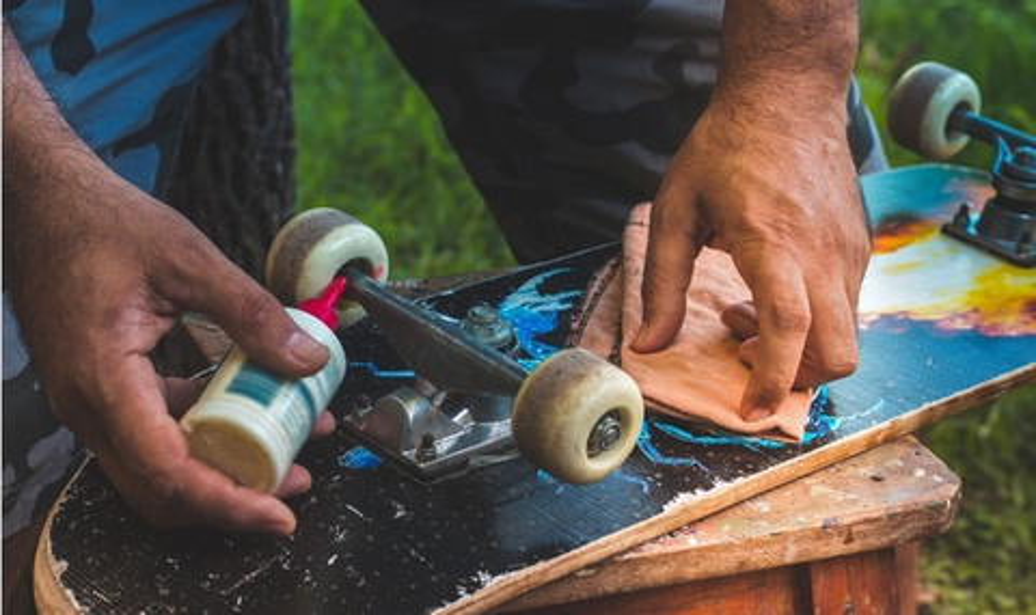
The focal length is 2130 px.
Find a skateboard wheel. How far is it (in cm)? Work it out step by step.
Pixel: (577, 417)
Opposite edges: (540, 467), (614, 365)
Apparent size = √((614 − 540)² + (467 − 365)²) = 126 px
Real size ≈ 5.2 cm
Depth = focal length × real size / apparent size = 2130 × 5.2 / 126 = 87.9 cm
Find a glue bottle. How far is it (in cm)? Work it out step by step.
Pixel: (266, 404)
Opposite edges: (216, 469), (344, 279)
Apparent size = √((344 − 216)² + (469 − 279)²) = 229 px
Real size ≈ 9.7 cm
Depth = focal length × real size / apparent size = 2130 × 9.7 / 229 = 90.2 cm
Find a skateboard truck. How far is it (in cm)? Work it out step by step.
Pixel: (456, 370)
Opposite edges: (270, 253), (616, 465)
Apparent size = √((616 − 270)² + (465 − 253)²) = 406 px
Real size ≈ 18.8 cm
Depth = focal length × real size / apparent size = 2130 × 18.8 / 406 = 98.6 cm
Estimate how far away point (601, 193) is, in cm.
134.3
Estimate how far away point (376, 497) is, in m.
0.975
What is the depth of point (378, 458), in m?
1.002
